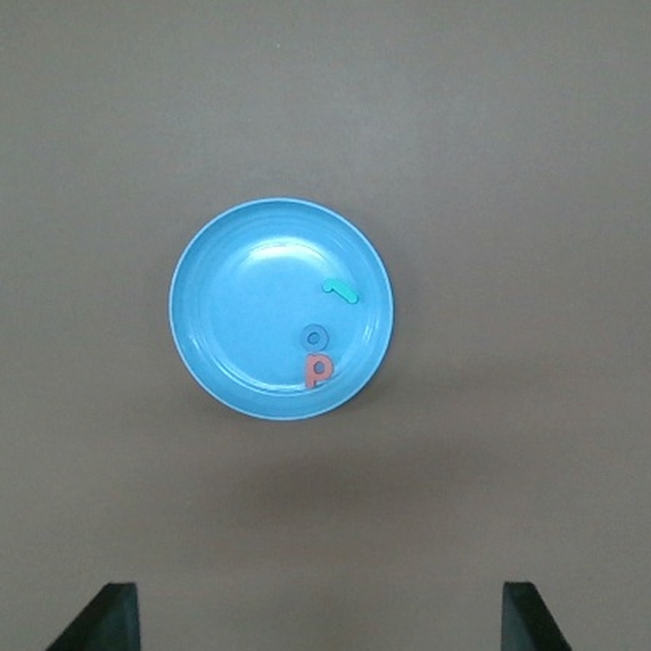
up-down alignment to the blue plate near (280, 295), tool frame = up: 8.8 cm
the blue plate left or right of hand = left
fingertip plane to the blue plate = 40.8 cm
